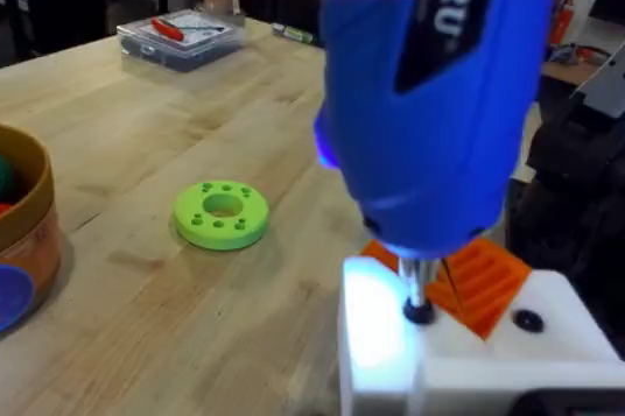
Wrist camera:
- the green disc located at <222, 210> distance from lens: 42.4 centimetres
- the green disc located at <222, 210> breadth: 8.4 centimetres
